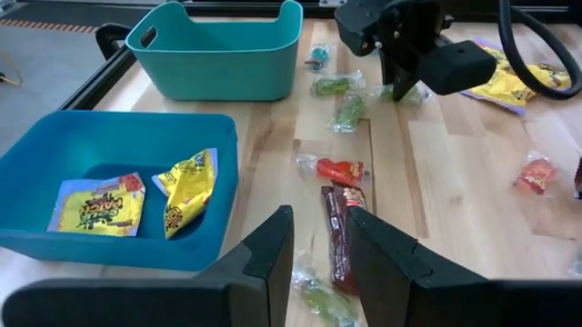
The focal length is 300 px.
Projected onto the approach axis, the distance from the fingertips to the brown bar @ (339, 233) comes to eleven centimetres.
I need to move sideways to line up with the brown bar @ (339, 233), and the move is three centimetres to the right.
